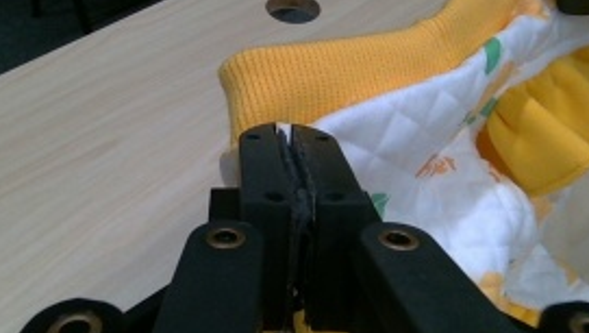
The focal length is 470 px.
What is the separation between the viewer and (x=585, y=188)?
13.03 inches

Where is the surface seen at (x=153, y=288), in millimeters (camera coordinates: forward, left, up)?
(252, 77, -66)

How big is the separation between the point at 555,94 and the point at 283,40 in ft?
0.835

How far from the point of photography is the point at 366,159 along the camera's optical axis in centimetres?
10.6

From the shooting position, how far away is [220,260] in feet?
0.211

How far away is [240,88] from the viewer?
0.099 metres

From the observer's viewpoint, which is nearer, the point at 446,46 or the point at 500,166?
the point at 446,46

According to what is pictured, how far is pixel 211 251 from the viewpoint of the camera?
0.066 m

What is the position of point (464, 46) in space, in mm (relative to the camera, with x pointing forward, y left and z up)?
(139, -48, 34)

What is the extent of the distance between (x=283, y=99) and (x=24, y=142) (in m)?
0.268

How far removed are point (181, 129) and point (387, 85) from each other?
0.771 ft

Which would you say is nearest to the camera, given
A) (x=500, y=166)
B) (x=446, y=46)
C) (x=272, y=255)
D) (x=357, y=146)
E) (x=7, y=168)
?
(x=272, y=255)

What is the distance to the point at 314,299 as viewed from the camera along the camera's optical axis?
0.263ft

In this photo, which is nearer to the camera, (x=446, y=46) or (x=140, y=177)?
(x=446, y=46)

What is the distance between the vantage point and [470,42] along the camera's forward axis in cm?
14.2

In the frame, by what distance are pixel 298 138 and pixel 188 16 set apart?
0.347m

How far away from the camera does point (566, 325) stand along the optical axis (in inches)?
2.34

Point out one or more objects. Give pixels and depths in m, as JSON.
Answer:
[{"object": "orange ribbed collar", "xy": [370, 70], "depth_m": 0.107}]
